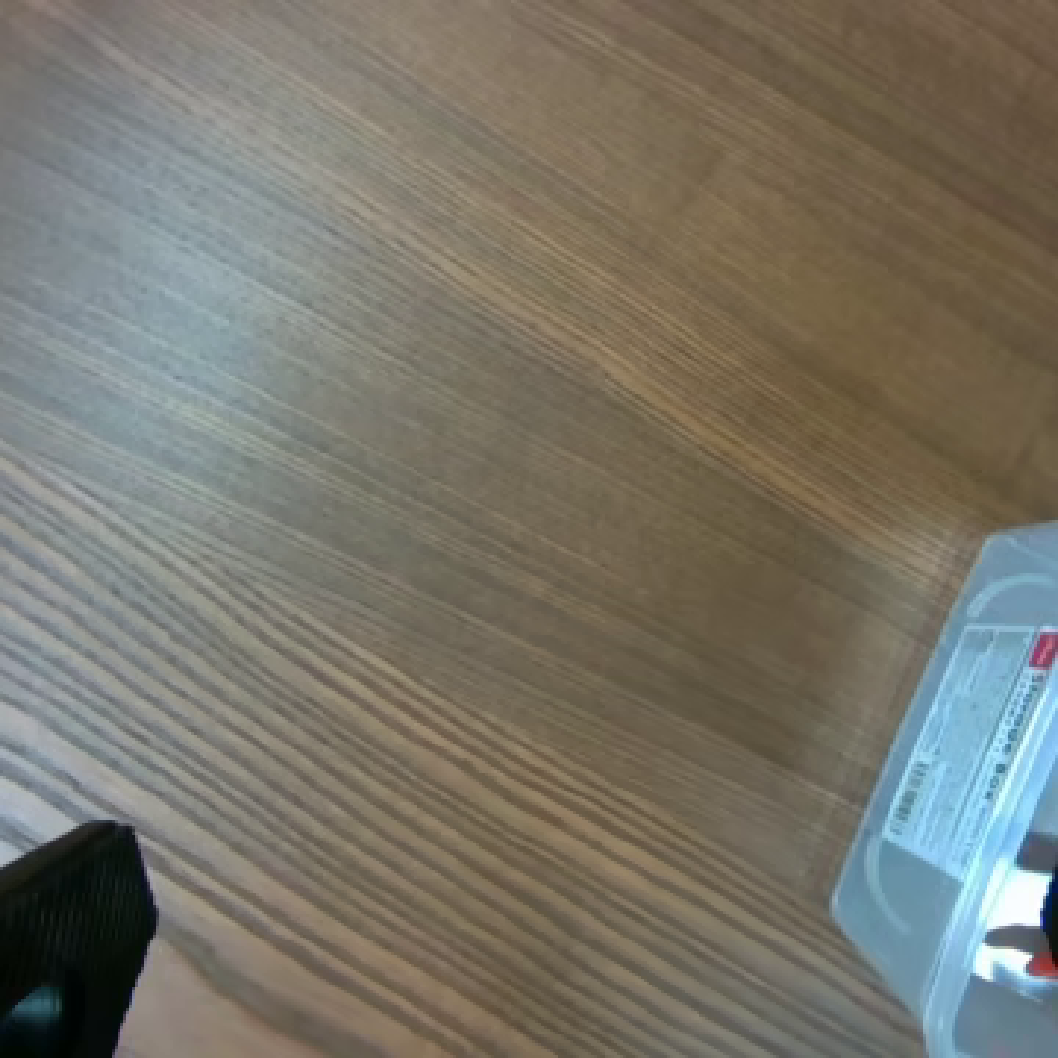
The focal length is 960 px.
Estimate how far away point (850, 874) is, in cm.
34.8
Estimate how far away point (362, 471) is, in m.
0.326
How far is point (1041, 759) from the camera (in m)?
0.260
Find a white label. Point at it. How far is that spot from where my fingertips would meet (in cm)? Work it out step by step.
Where the fingertips would meet: pixel (596, 869), depth ≈ 9.5 cm
White label: pixel (994, 680), depth ≈ 30.2 cm
Ahead = object depth - fingertip depth = 30.2 - 9.5 = 20.7 cm
Right of the fingertips ≈ 12.4 cm
Down from the fingertips ≈ 1.3 cm
Distance = √(ahead² + right² + down²) = √(20.7² + 12.4² + 1.3²) = 24.2 cm
